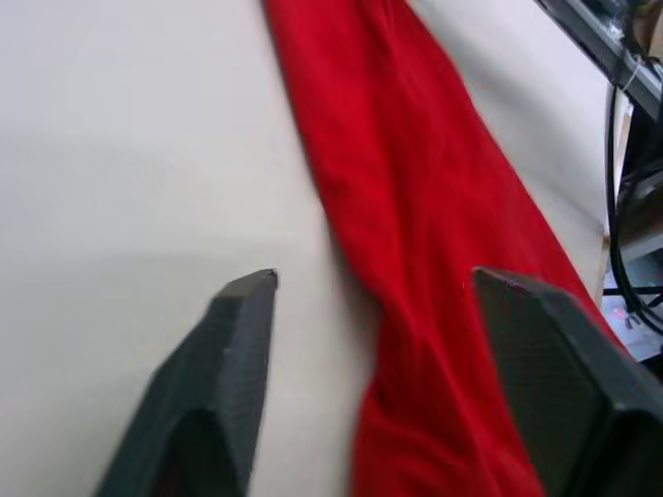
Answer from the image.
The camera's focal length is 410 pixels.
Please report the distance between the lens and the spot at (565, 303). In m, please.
0.07m
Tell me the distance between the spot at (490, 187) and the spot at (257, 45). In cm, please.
14cm
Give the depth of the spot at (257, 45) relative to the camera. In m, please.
0.19m
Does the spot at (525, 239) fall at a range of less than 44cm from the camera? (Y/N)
Y
